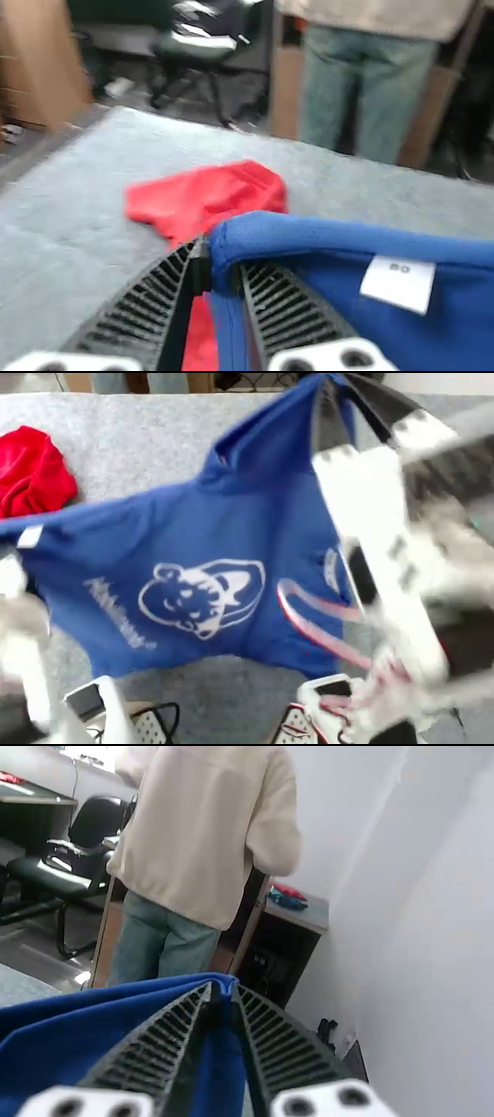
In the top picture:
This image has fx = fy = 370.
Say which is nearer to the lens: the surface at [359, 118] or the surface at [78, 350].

surface at [78, 350]

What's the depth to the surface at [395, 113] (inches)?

41.2

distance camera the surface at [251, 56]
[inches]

86.6

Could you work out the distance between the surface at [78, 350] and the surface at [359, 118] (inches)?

44.9

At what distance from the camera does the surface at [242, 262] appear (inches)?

4.7

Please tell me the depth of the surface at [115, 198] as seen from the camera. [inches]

21.0

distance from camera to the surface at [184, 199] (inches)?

19.2

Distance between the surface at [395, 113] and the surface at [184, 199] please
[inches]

30.6

